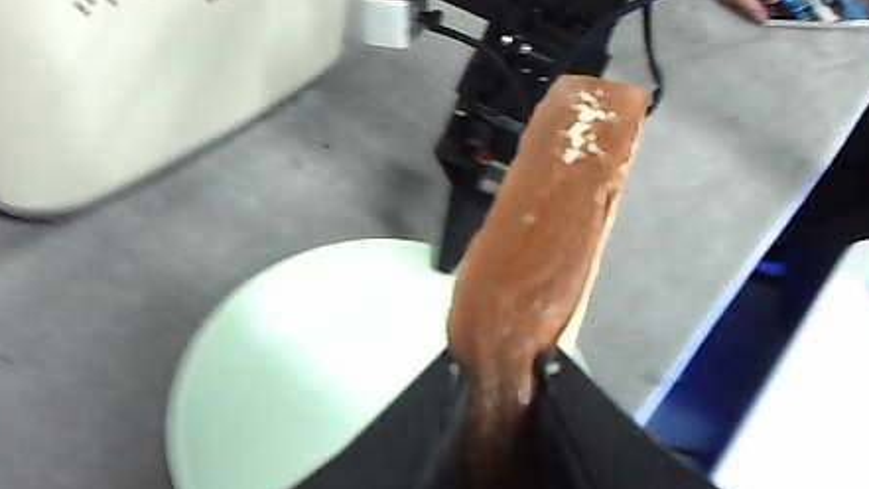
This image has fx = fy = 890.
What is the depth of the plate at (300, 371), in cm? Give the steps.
Physical size ≈ 16.8 cm
Opposite edges: (168, 463), (431, 258)
Size in pixels = √((431 − 168)² + (463 − 258)²) = 333 px
Distance from the camera = focal length × physical size ÷ size in pixels = 890 × 16.8 ÷ 333 = 44.9 cm
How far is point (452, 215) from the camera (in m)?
0.476
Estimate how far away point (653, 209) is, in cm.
59.3
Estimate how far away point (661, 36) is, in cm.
73.5
